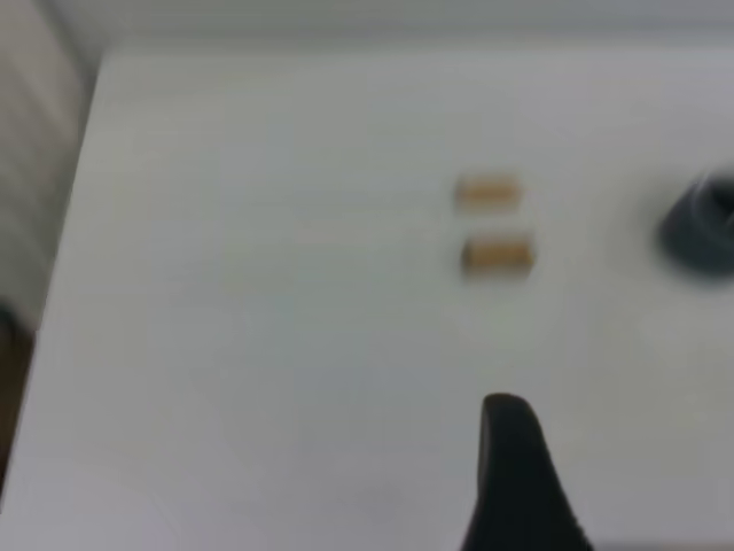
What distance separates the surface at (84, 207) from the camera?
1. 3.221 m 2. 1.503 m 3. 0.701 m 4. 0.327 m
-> 3
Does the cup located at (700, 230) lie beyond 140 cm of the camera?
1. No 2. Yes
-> 1
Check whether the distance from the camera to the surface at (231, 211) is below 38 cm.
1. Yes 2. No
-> 2
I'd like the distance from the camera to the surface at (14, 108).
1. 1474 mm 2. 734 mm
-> 2
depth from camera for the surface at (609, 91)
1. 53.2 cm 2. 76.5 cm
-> 2
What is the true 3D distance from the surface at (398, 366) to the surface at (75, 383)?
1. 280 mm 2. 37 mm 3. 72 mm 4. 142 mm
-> 1
